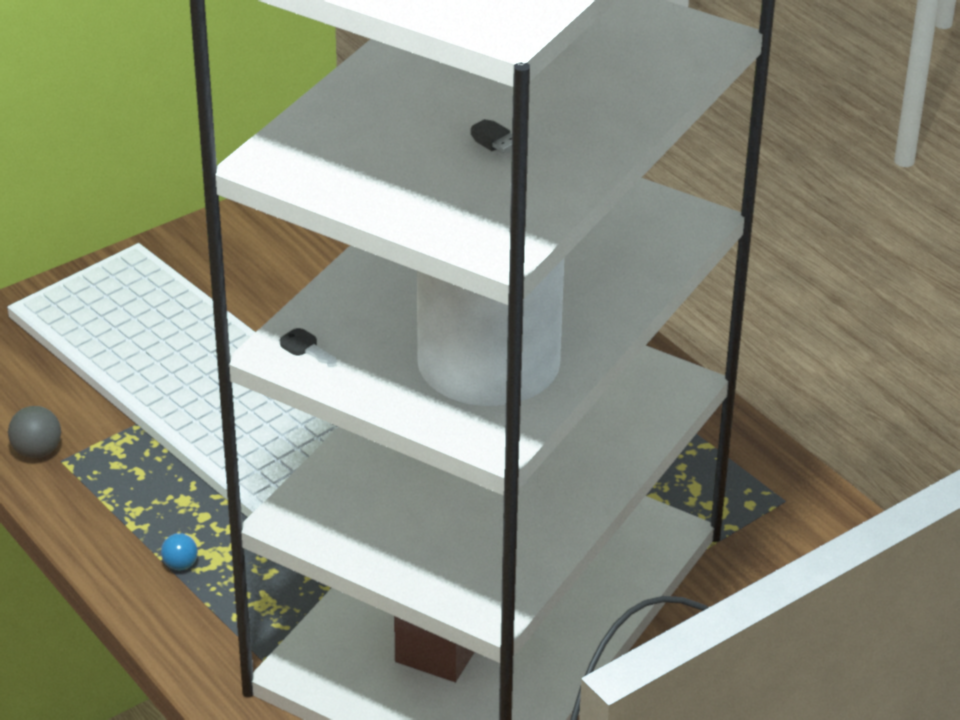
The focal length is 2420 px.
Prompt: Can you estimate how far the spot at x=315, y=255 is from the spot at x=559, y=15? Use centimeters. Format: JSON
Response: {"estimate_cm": 81}

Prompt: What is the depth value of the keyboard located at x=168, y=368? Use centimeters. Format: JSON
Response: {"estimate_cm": 189}

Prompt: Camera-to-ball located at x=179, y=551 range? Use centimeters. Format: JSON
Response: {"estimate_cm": 172}

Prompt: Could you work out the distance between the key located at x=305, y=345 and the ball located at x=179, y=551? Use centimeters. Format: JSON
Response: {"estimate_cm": 31}

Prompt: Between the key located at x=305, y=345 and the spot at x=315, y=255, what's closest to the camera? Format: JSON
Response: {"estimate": "key located at x=305, y=345"}

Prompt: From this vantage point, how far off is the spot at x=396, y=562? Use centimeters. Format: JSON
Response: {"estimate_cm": 153}

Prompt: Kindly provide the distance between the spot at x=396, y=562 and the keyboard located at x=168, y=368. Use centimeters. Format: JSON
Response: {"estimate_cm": 42}

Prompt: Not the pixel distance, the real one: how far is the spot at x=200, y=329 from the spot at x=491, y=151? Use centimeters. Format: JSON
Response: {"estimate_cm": 59}

